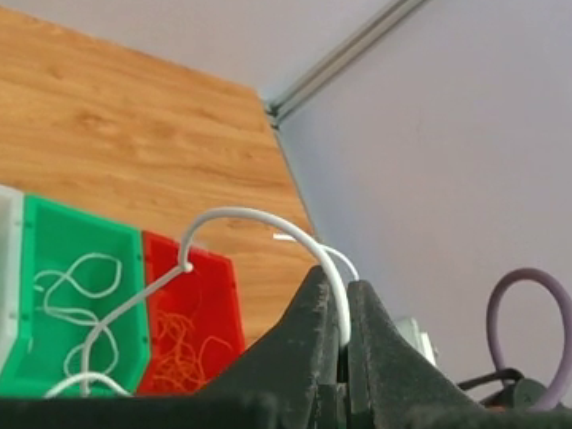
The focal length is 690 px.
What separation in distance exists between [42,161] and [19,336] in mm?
271

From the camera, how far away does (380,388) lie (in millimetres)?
86

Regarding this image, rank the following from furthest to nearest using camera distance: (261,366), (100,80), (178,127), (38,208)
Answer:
(178,127) > (100,80) > (38,208) > (261,366)

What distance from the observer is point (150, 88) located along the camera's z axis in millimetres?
975

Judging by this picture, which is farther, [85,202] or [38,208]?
[85,202]

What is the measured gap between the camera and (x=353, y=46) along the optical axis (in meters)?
1.14

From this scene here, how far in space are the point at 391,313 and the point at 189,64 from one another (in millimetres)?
497

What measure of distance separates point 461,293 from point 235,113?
44.9cm

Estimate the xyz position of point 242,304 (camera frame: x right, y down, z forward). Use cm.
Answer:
(-5.3, 11.3, 87.8)

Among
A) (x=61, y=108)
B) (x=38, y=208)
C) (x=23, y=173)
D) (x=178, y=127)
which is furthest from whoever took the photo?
(x=178, y=127)

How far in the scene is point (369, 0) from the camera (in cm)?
107.1

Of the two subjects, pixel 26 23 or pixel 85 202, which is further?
pixel 26 23

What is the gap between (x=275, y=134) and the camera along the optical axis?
115.6 centimetres

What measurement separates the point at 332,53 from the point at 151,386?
691mm

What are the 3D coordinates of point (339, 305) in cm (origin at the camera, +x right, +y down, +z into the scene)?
(1.0, 1.6, 12.2)

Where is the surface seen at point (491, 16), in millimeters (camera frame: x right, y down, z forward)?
(308, -296, 998)

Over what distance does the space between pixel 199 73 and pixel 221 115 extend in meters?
0.08

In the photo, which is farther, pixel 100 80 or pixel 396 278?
pixel 396 278

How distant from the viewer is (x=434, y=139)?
104.5cm

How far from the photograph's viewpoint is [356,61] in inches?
45.33

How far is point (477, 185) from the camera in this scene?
3.249 ft

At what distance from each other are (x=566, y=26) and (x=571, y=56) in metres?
0.04

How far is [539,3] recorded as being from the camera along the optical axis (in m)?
0.95
